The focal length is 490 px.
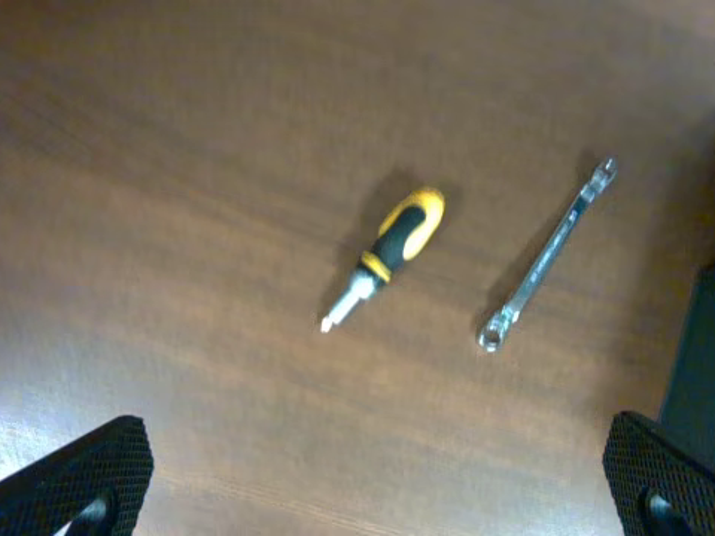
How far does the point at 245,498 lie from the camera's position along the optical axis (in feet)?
1.078

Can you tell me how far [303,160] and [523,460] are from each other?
26.8 centimetres

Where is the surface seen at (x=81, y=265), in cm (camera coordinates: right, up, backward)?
(-18.9, 0.2, -33.9)

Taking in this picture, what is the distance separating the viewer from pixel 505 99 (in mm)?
365

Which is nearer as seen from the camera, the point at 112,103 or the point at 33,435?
the point at 33,435

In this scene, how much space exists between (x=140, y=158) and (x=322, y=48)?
0.154 metres

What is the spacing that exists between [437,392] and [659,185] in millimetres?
236

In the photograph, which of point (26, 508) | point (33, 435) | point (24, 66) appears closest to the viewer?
point (26, 508)

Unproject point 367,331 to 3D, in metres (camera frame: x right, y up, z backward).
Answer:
(0.007, -0.045, -0.343)

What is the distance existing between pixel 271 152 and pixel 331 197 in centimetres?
5.4

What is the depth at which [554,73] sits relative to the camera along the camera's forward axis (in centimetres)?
36.9

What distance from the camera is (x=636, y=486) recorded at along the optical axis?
8.2 centimetres

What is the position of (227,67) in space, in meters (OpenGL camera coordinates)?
(-0.095, 0.146, -0.357)

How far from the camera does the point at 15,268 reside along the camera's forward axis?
1.104 feet

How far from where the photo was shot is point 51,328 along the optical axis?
334 millimetres

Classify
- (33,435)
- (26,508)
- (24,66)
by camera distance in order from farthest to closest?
(24,66)
(33,435)
(26,508)

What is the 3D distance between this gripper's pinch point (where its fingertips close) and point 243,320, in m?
0.258

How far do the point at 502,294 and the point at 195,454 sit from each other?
241mm

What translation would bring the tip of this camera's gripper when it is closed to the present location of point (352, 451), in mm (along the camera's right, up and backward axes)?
(-7, -93, -240)

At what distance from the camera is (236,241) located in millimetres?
345

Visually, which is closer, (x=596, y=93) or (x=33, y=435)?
(x=33, y=435)

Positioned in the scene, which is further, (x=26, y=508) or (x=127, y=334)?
(x=127, y=334)

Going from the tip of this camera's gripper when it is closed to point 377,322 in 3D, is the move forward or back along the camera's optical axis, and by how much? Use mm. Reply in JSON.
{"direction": "forward", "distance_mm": 249}

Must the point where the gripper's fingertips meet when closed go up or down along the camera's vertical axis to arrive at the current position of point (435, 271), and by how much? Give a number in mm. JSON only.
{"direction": "up", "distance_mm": 31}

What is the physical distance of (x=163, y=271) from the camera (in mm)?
341

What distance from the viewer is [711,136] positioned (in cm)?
37.0

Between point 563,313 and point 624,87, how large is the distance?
188mm
